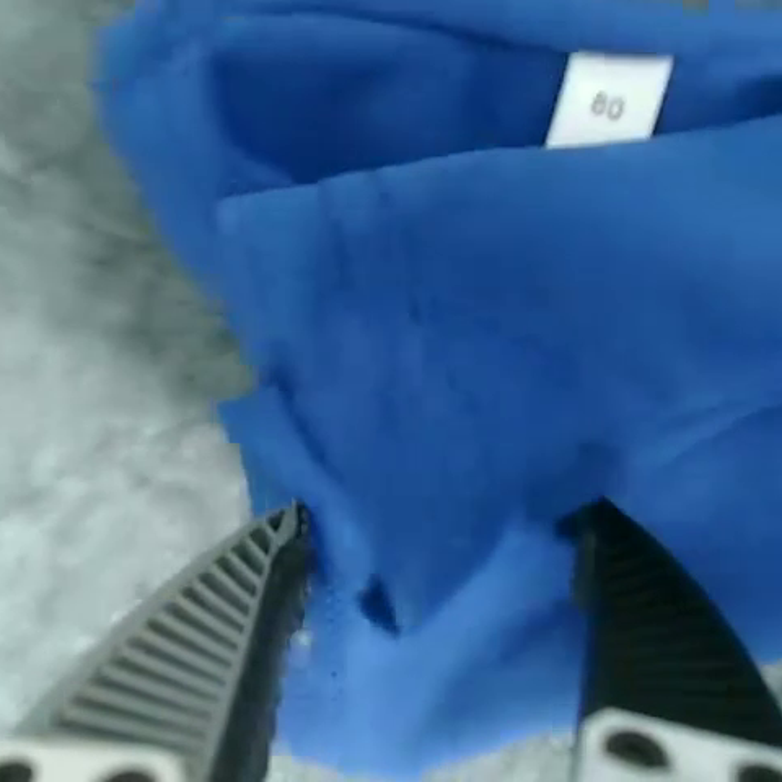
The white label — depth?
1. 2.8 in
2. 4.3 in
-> 2
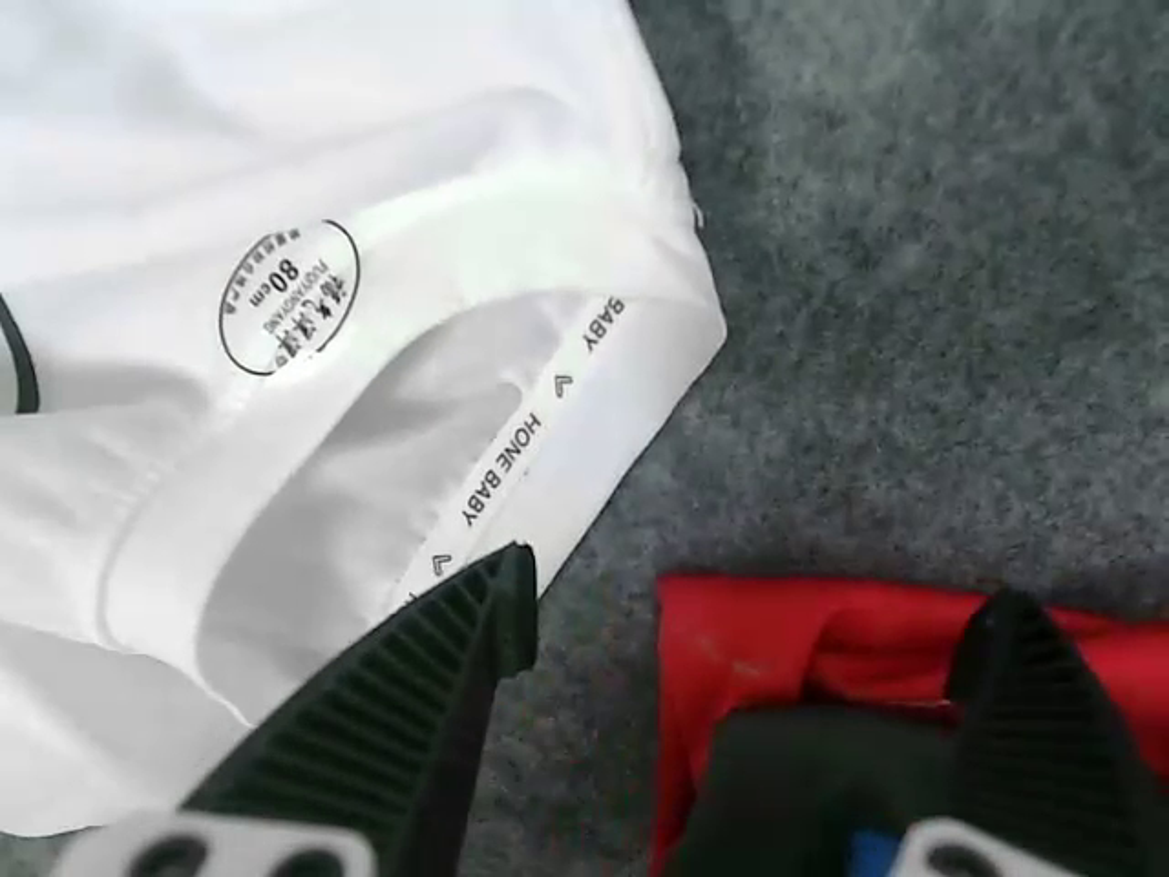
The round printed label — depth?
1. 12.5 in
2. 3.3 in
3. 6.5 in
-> 3
